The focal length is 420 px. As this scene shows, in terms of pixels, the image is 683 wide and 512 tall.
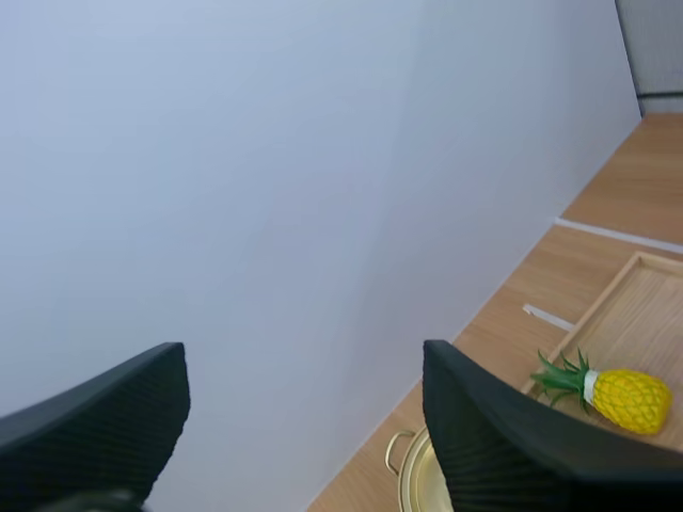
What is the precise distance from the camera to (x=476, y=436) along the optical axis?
0.076 meters

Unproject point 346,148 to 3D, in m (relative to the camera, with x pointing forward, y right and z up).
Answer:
(0.467, -0.003, 0.118)

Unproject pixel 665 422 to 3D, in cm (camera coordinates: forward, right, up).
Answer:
(41.8, 32.2, -17.3)

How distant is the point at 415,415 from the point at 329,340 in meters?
0.186

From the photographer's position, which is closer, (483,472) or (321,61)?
(483,472)

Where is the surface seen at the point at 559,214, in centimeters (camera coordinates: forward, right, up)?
(68.6, 35.1, 6.4)

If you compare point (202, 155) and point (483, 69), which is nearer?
point (202, 155)

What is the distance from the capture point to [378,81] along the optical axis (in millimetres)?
463

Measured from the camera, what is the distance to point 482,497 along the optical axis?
0.076 metres

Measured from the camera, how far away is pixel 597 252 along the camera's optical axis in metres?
0.600

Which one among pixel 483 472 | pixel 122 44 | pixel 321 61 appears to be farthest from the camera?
pixel 321 61

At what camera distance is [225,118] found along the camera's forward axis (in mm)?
394

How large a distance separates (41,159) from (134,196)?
73mm

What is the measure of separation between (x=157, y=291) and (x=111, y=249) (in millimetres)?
60

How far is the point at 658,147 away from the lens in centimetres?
65.8

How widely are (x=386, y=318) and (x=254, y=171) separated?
10.68 inches

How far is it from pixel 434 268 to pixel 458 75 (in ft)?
0.835

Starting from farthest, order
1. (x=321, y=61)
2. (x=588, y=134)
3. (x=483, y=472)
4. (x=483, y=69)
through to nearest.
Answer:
(x=588, y=134), (x=483, y=69), (x=321, y=61), (x=483, y=472)

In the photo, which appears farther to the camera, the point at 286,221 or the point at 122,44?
the point at 286,221

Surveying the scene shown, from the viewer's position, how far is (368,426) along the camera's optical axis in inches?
24.10

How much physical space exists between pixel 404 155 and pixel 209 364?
33.5 centimetres

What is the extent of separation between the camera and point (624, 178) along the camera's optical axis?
0.658 m

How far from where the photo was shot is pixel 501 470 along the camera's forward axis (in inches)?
2.62
